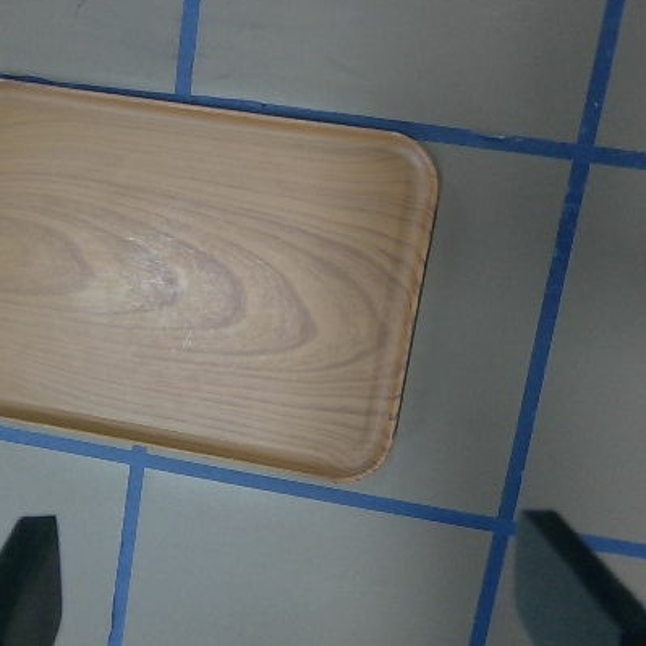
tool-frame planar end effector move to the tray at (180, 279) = Left 1.7 inches; up 0.4 inches
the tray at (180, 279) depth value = 19.2 inches
